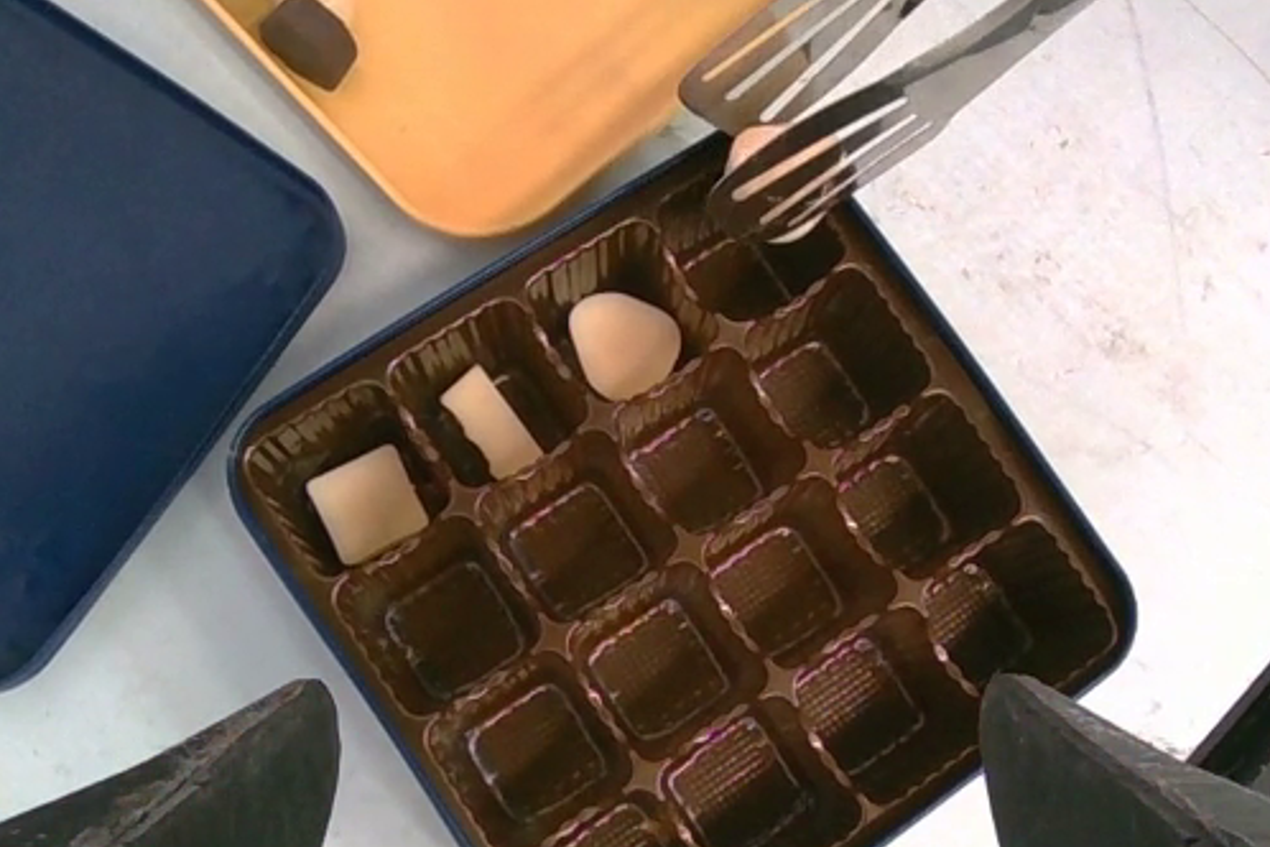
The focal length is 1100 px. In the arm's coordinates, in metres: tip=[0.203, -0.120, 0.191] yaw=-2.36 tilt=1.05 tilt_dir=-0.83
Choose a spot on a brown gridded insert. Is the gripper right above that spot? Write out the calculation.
Brown gridded insert: at (692, 626)
Where the gripper would land: (626, 722)
Error right in the image ≈ 0.020 m
Error up in the image ≈ 0.028 m
Image right, in the arm's axes = (cos(yaw), sin(yaw)) = (cos(-2.36), sin(-2.36)) = (-0.710, -0.704)
Image up, in the arm's axes = (-sin(yaw), cos(yaw)) = (0.704, -0.710)
Move = error right * image right + error up * image up = 0.020 * (-0.710, -0.704) + 0.028 * (0.704, -0.710) = (0.006, -0.034) m
Target = tip + move = (0.203, -0.120) + (0.006, -0.034) = (0.209, -0.154) m
Length of the move = sqrt(0.006^2 + (-0.034)^2) = 0.035 m
Lined up (within 0.02 m)? 0.035 >= 0.02, so no
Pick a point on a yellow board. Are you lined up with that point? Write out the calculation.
Yellow board: at (526, 47)
Where the gripper would land: (626, 722)
Error right in the image ≈ -0.033 m
Error up in the image ≈ 0.221 m
Image right, in the arm's axes = (cos(yaw), sin(yaw)) = (cos(-2.36), sin(-2.36)) = (-0.710, -0.704)
Image up, in the arm's axes = (-sin(yaw), cos(yaw)) = (0.704, -0.710)
Move = error right * image right + error up * image up = -0.033 * (-0.710, -0.704) + 0.221 * (0.704, -0.710) = (0.179, -0.134) m
Target = tip + move = (0.203, -0.120) + (0.179, -0.134) = (0.382, -0.254) m
Length of the move = sqrt(0.179^2 + (-0.134)^2) = 0.224 m
Lined up (within 0.02 m)? 0.224 >= 0.02, so no
